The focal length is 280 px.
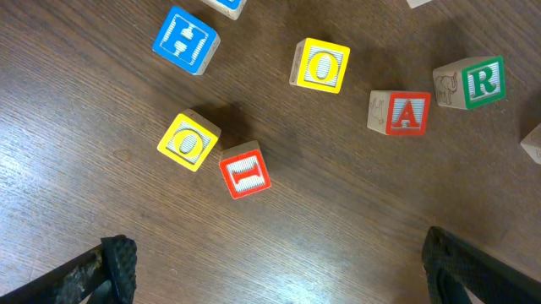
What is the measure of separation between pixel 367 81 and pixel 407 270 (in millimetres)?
186

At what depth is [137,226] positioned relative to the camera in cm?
22.7

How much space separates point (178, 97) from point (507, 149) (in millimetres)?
282

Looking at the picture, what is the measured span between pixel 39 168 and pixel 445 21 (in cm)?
32.9

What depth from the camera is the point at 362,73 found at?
0.692ft

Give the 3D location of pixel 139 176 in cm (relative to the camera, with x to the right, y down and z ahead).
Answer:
(-10.3, 1.9, 21.6)

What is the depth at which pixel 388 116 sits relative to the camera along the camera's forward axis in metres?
0.190

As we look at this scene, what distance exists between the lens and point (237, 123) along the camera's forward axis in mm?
212

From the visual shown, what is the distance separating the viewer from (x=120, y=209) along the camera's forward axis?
222 mm

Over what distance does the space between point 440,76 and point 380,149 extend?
0.232 ft

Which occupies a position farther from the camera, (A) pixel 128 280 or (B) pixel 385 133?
(B) pixel 385 133

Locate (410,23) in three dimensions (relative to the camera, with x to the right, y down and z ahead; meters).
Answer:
(0.105, -0.098, 0.205)

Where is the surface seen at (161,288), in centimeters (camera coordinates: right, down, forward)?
(-9.8, 12.2, 24.5)

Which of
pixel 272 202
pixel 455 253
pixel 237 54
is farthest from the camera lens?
pixel 272 202

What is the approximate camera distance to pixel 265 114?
0.212 meters

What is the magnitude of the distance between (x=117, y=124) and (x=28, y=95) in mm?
62

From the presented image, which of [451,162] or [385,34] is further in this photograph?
[451,162]

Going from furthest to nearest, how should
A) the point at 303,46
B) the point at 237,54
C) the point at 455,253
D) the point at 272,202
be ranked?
the point at 272,202
the point at 237,54
the point at 303,46
the point at 455,253

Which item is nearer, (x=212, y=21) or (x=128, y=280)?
(x=128, y=280)

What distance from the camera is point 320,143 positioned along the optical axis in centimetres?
22.2

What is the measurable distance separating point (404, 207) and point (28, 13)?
32.1cm

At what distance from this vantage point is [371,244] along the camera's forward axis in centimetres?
25.2

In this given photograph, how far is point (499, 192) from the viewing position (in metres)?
0.250
